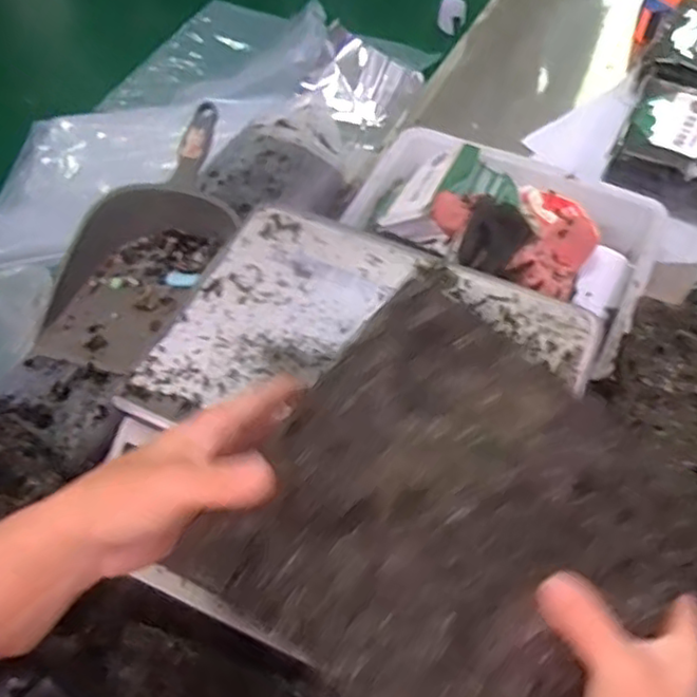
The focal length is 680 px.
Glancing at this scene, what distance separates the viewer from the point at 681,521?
30.9 centimetres

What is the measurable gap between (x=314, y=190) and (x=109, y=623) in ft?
1.960

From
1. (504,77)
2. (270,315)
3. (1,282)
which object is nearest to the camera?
(270,315)

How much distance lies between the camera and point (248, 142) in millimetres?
980

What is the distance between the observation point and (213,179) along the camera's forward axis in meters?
0.941

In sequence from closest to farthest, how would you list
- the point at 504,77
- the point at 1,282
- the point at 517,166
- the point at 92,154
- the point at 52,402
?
the point at 52,402, the point at 517,166, the point at 504,77, the point at 1,282, the point at 92,154

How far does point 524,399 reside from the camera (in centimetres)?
31.5

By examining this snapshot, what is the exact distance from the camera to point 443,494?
0.319 m

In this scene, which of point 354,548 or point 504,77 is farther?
point 504,77

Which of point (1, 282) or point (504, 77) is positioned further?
point (1, 282)

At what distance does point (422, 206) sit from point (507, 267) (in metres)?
0.186

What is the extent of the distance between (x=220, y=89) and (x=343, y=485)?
2.007 m

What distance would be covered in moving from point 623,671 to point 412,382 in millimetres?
164

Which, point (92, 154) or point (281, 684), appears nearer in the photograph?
point (281, 684)

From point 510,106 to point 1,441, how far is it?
86.2cm

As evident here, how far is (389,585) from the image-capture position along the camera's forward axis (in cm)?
31.7

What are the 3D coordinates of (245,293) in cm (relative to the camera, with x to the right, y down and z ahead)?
(-8.4, -4.6, 57.7)

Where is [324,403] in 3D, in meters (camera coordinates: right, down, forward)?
(-0.010, 0.026, 0.322)

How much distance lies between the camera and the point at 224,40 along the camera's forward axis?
87.57 inches

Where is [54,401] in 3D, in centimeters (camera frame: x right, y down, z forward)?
(-31.6, 5.8, 76.8)

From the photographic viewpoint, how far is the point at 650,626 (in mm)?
320

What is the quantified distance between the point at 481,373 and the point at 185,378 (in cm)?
28.5

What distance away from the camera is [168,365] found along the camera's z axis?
53.9 cm
